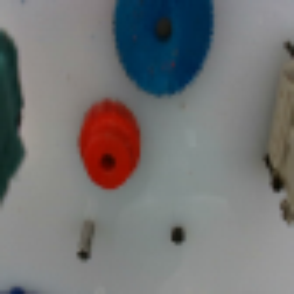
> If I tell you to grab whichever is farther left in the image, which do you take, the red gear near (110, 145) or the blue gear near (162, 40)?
the red gear
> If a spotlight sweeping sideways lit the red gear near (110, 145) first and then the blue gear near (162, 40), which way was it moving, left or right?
right
